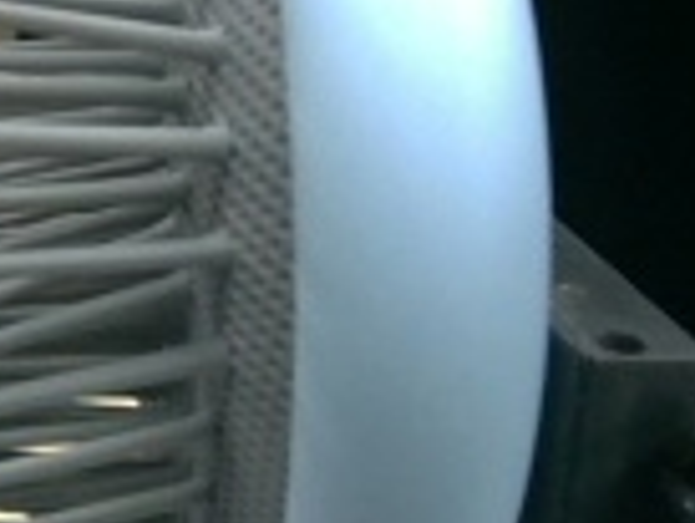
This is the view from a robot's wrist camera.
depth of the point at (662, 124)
1100 mm
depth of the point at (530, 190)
70 mm
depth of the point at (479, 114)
67 mm
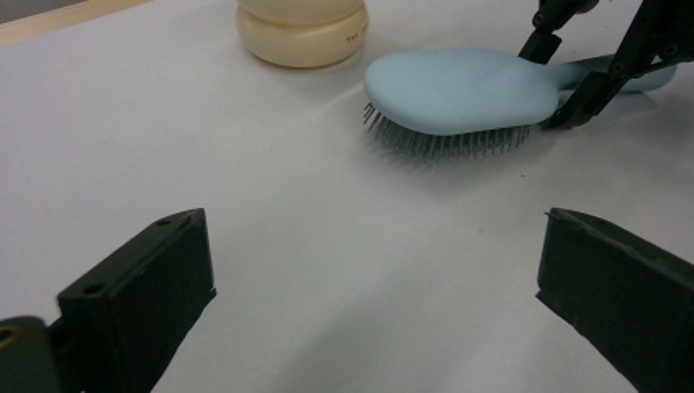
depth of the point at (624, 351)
69 mm
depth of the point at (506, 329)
153 mm
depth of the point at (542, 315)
158 mm
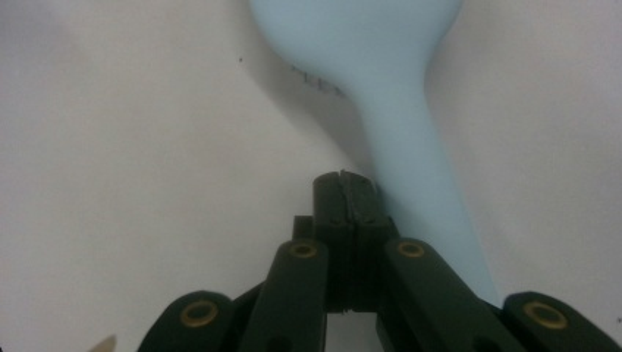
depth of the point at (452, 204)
94 mm
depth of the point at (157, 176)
135 mm
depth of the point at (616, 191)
112 mm
